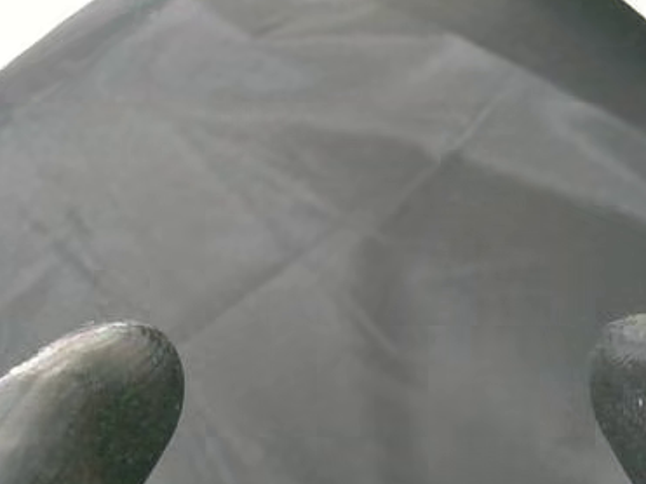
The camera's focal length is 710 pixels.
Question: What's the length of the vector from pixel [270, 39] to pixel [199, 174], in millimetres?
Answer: 84 millimetres

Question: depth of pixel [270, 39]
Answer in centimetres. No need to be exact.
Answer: 36 centimetres

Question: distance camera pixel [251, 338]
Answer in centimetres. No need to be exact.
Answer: 28 centimetres

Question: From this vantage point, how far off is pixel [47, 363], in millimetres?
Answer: 78 millimetres

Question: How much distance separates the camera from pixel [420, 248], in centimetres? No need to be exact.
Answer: 28 centimetres

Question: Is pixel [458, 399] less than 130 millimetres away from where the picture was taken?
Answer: nope

